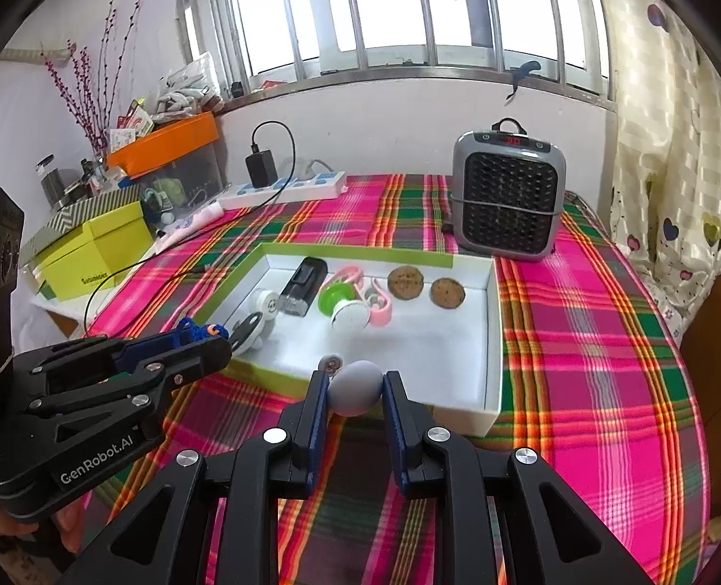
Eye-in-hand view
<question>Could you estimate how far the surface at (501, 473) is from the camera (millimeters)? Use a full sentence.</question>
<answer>The z-distance from the camera to the surface at (501, 473) is 62 millimeters.</answer>
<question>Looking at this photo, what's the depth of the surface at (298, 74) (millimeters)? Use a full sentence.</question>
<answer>The distance between the lens and the surface at (298, 74) is 485 millimeters.</answer>
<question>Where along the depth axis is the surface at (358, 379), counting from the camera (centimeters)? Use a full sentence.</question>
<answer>The distance between the lens and the surface at (358, 379) is 10.6 centimeters.</answer>
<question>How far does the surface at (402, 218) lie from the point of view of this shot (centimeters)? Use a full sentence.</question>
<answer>From the lens, the surface at (402, 218) is about 38.1 centimeters away.</answer>
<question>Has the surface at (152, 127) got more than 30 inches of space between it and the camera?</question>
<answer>no</answer>
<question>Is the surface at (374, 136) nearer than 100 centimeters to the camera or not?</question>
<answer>yes</answer>
